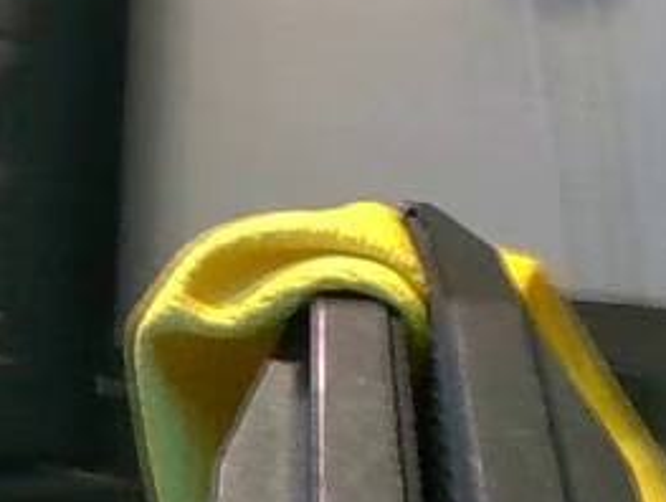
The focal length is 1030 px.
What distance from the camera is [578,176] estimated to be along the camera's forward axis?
1.775ft

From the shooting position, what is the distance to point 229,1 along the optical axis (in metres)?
0.743

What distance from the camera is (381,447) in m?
0.074

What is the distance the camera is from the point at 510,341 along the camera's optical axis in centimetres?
8.4

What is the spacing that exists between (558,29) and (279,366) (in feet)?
1.642

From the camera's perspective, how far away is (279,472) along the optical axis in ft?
0.245

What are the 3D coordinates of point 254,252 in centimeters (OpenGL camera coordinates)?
(-0.7, 0.0, -9.5)

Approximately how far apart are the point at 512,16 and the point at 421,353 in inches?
20.11

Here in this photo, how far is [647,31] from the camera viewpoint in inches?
20.51

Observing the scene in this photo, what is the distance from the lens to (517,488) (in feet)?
0.238

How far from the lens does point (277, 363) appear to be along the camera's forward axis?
0.084 m

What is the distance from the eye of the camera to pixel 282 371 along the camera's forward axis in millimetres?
83

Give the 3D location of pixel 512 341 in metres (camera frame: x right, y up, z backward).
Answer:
(0.014, -0.007, -0.084)

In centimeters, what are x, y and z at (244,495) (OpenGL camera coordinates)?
(-0.6, -1.7, -7.3)
